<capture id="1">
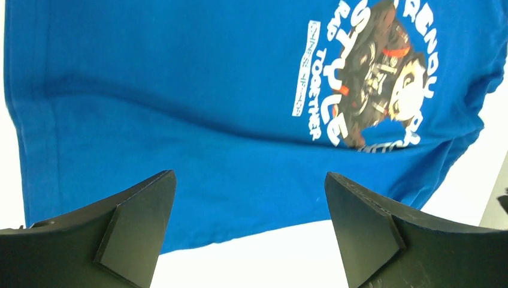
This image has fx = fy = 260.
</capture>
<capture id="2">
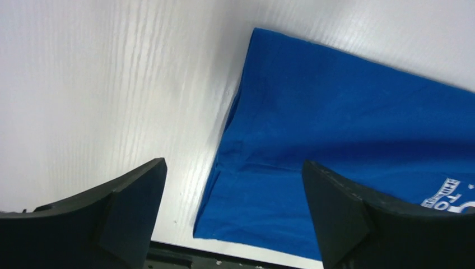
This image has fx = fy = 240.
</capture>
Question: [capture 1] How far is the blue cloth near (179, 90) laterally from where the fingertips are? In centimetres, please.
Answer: 5.8 to the left

